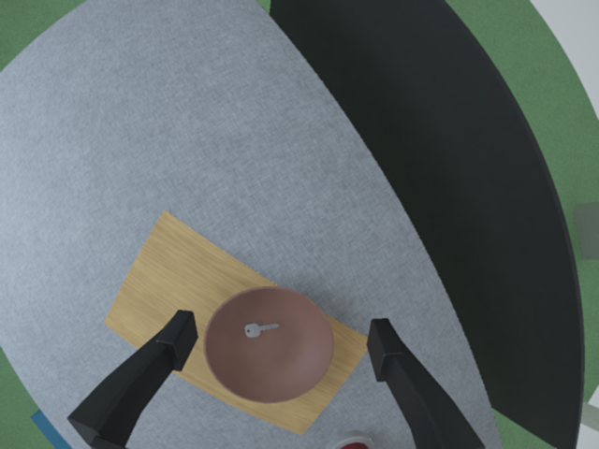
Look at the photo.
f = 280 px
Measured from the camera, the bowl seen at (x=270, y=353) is 382 mm away.
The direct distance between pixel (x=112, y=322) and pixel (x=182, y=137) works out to 305 mm.
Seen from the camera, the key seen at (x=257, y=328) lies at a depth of 377 mm.
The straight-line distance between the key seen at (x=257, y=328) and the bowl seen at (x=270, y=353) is 45 mm.
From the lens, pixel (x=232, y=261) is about 383 mm away.
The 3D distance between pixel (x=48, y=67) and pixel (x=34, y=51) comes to 99 mm.
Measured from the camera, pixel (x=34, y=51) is 327 mm away.
